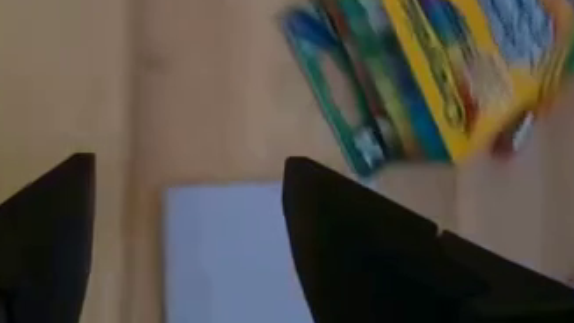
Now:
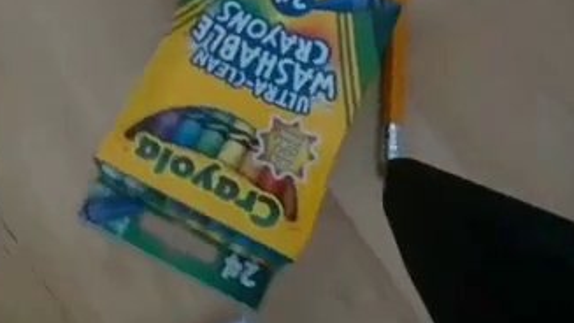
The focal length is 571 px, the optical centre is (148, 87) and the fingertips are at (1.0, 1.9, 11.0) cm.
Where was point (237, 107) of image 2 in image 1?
[473, 23]
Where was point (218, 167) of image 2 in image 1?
[442, 56]
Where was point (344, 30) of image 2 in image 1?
[572, 25]
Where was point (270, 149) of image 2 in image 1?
[478, 71]
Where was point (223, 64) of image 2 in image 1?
out of view
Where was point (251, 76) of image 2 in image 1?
[494, 7]
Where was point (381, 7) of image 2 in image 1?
out of view
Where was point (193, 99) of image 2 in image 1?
out of view
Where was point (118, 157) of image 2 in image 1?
out of view
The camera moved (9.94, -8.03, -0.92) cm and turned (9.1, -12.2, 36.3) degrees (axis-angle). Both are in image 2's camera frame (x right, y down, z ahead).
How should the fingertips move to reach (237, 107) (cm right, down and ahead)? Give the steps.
Match in image 1: (473, 23)
Lens distortion: small
With the camera's turn undone = (473, 23) rotated by (-9.1, 12.2, -36.3) degrees = (544, -133)
Parallax in x = 544 - 237 = 307 px
Pixels from centre = 544 - 148 = 396 px
Depth = (focal length × move right - pixels from centre × move ahead) / parallax = (571 × 9.94 - 396 × (-0.92)) / 307 = (5675.74 - (-364.32)) / 307 = 6040.06 / 307 = 19.7 cm
Right of the camera = (x - centre x) × depth / focal length = (237 - 148) × 19.7 / 571 = 3.1 cm
Down from the camera = (y - centre y) × depth / focal length = (107 - 87) × 19.7 / 571 = 0.7 cm
From the fingertips = (right, down, depth) - fingertips = (3.1, 0.7, 19.7) - (1.0, 1.9, 11.0) = (2.1, -1.2, 8.7) cm
Would the fingertips close on that exact spot? no
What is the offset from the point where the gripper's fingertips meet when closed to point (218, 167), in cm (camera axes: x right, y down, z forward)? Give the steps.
Match in image 1: (442, 56)
Lens distortion: small
With the camera's turn undone = (442, 56) rotated by (-9.1, 12.2, -36.3) degrees = (540, -85)
Parallax in x = 540 - 218 = 322 px
Pixels from centre = 540 - 148 = 392 px
Depth = (focal length × move right - pixels from centre × move ahead) / parallax = (571 × 9.94 - 392 × (-0.92)) / 322 = (5675.74 - (-360.64)) / 322 = 6036.38 / 322 = 18.7 cm
Right of the camera = (x - centre x) × depth / focal length = (218 - 148) × 18.7 / 571 = 2.3 cm
Down from the camera = (y - centre y) × depth / focal length = (167 - 87) × 18.7 / 571 = 2.6 cm
From the fingertips = (right, down, depth) - fingertips = (2.3, 2.6, 18.7) - (1.0, 1.9, 11.0) = (1.3, 0.7, 7.7) cm
Would the fingertips close on that exact spot? no
